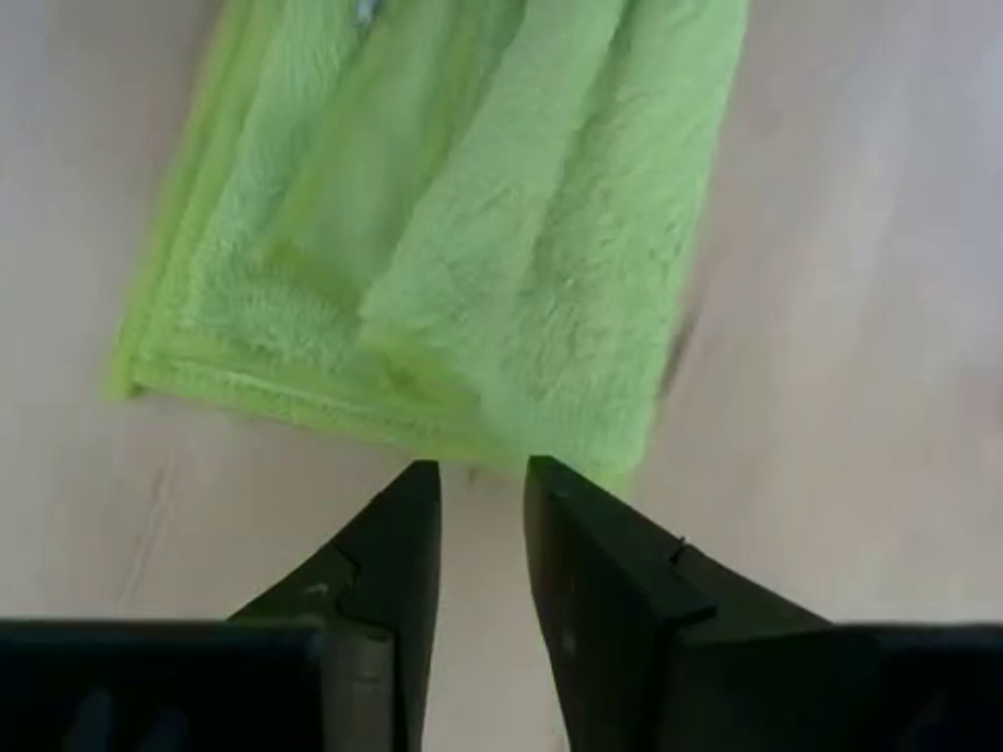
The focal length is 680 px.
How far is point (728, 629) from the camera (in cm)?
5.9
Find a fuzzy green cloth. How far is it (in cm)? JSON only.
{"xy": [410, 280], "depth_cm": 11.6}
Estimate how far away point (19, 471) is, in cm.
11.9
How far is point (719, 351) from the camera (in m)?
0.145
